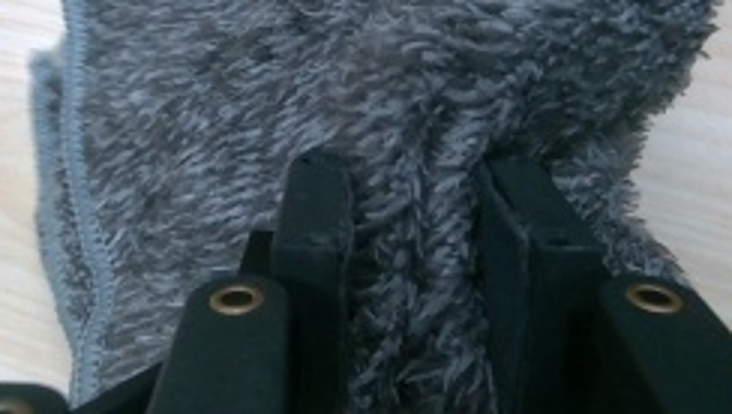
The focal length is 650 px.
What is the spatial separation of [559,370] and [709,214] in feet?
0.338

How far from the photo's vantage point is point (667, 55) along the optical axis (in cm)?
11.0

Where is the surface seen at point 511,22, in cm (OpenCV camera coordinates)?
(2.1, -2.7, 9.4)

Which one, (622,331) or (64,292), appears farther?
(64,292)

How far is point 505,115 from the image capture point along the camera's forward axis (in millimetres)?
97

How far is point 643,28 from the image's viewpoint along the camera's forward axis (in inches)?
4.02

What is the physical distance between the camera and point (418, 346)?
0.090m

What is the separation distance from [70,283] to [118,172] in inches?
1.06

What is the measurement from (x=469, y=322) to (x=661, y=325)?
0.096 feet

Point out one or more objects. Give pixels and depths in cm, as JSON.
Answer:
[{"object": "grey cloth", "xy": [424, 49], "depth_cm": 9.5}, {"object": "stitched hem", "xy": [73, 166], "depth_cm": 15.4}]

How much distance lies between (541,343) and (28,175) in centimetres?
13.7

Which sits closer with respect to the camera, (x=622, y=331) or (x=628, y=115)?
(x=622, y=331)

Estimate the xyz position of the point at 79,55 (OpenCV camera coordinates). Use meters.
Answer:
(-0.074, -0.039, 0.163)

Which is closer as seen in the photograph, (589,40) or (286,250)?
(286,250)

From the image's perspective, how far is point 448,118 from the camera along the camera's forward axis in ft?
0.316

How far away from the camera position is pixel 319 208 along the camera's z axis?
0.083 m

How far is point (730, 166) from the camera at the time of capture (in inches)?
6.44

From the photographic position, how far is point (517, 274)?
3.08 inches
